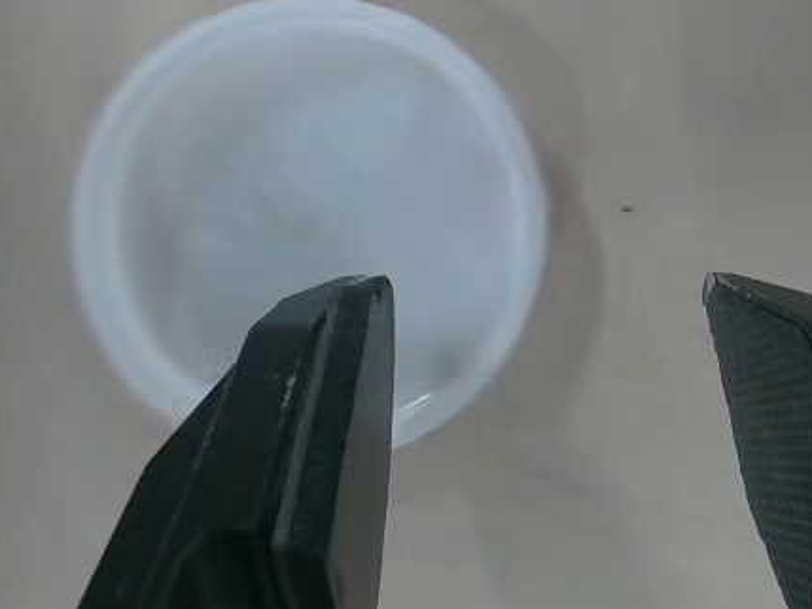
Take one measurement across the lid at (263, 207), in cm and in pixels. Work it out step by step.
Real span ≈ 7.4 cm
Endpoints: (75, 182), (545, 246)
Apparent span = √((545 - 75)² + (246 - 182)²) = 474 px
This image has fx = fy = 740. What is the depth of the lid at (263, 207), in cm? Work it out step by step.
Depth = focal length · real span / apparent span = 740 · 7.4 / 474 = 11.6 cm
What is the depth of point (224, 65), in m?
0.115
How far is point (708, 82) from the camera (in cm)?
11.8
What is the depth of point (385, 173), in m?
0.117
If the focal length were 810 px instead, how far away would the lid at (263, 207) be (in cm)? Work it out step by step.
Depth = focal length · real span / apparent span = 810 · 7.4 / 474 = 12.6 cm
